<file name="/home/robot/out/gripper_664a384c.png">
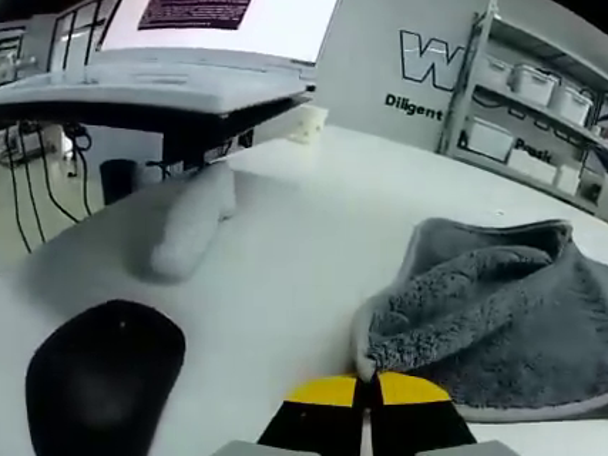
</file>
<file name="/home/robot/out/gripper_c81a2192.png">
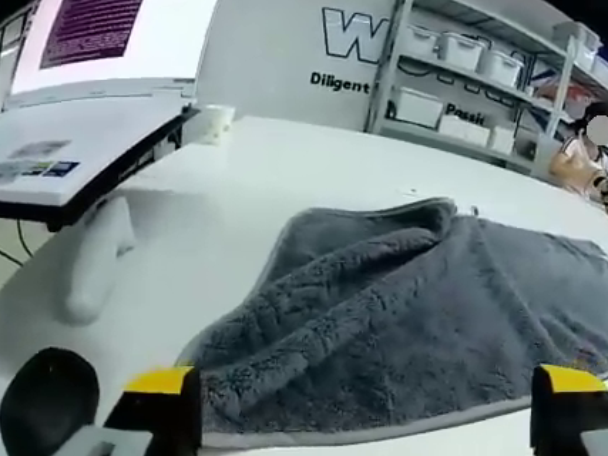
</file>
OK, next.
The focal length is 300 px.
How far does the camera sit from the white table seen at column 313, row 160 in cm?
Approximately 61.1cm
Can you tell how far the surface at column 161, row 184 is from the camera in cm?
Approximately 41.5cm
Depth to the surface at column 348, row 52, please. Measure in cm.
Approximately 234.6cm
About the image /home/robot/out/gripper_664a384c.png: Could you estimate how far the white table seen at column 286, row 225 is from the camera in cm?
Approximately 28.5cm
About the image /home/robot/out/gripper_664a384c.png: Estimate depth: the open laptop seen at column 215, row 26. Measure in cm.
Approximately 29.6cm
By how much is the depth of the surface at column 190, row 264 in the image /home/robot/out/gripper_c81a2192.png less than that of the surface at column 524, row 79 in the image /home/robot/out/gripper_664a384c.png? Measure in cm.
126.7cm
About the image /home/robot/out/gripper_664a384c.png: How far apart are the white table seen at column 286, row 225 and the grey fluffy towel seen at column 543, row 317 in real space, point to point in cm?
Approximately 23.7cm
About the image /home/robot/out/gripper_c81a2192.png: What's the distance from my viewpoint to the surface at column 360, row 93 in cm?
Approximately 250.8cm
